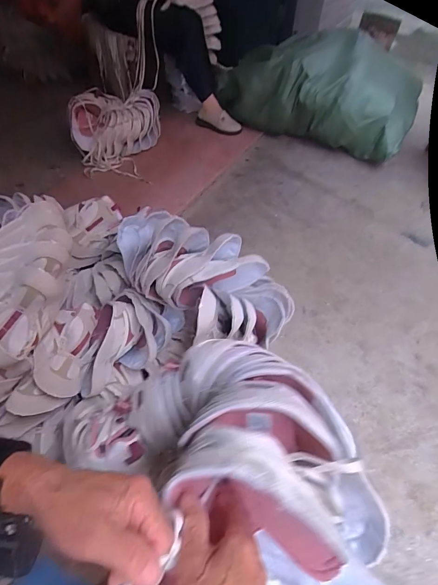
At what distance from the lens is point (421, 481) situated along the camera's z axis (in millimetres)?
753

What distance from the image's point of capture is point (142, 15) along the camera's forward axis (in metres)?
1.605

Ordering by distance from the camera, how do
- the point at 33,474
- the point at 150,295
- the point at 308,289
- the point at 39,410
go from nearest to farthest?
the point at 33,474, the point at 39,410, the point at 150,295, the point at 308,289

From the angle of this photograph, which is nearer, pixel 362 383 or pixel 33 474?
pixel 33 474

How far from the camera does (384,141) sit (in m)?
1.486

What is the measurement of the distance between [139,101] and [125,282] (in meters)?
1.095

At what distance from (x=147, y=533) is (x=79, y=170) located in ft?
4.883

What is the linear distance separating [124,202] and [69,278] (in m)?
0.600

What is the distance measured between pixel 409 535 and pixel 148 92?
187.3 cm

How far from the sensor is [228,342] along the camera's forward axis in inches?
20.34

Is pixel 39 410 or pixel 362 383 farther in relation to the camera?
pixel 362 383

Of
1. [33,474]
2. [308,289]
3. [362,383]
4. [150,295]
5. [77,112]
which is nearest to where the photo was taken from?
[33,474]

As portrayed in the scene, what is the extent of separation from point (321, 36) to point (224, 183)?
33.22 inches

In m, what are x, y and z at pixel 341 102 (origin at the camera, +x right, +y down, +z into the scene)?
(0.526, -0.813, 1.466)

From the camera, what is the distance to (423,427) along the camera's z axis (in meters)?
0.831

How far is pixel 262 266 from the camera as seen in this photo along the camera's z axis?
27.99 inches

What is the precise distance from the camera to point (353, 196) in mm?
1441

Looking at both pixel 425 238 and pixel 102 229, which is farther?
pixel 425 238

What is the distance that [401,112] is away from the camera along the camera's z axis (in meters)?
1.413

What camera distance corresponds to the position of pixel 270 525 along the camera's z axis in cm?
32.6

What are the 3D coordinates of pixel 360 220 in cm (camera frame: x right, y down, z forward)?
(54.8, -28.1, 133.0)

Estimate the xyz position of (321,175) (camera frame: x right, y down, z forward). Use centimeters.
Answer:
(46.3, -52.6, 154.8)

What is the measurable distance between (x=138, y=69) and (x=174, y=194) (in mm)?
924
